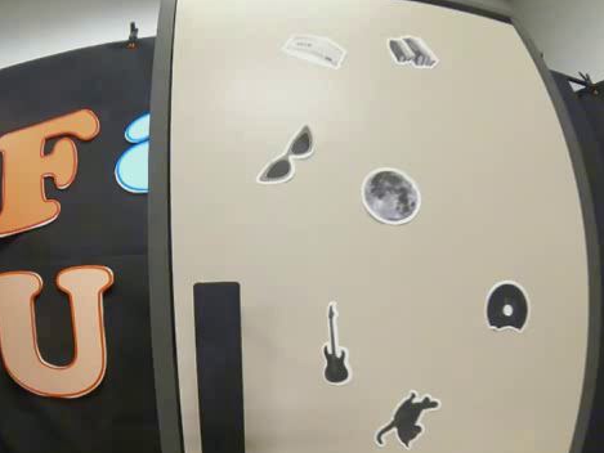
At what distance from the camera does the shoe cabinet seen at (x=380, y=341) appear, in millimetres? It's about 279 millimetres away.
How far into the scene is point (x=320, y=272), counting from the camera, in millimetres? 285 millimetres.
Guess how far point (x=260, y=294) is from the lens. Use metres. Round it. I'd say 0.28 metres.
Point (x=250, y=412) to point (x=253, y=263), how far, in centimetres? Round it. ~12 centimetres
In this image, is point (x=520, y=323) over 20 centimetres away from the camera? yes
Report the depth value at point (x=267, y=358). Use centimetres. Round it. Maybe 27 centimetres.
